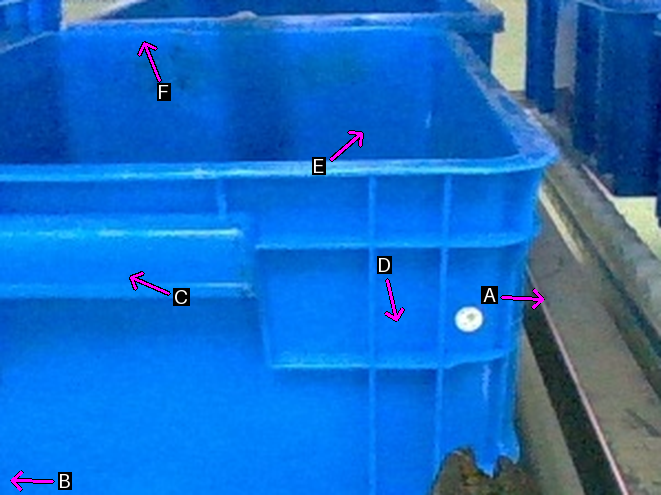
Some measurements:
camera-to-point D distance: 31.9 centimeters
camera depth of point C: 30.7 centimeters
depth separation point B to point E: 37.0 centimeters
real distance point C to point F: 44.3 centimeters
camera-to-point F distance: 71.1 centimeters
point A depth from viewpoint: 53.3 centimeters
